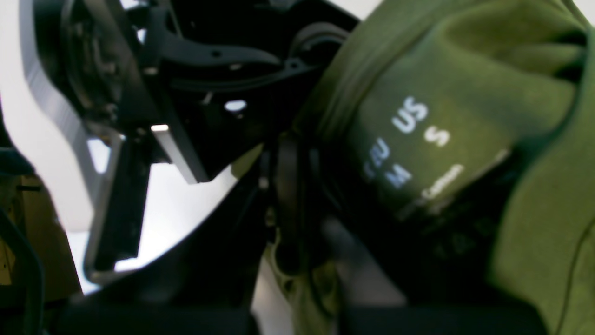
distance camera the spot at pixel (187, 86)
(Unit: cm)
approximately 8.4 centimetres
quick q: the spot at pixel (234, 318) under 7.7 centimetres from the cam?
yes
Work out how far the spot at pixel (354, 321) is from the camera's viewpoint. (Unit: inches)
approximately 1.5 inches
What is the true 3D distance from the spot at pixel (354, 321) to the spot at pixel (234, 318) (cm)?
approximately 1.8 centimetres
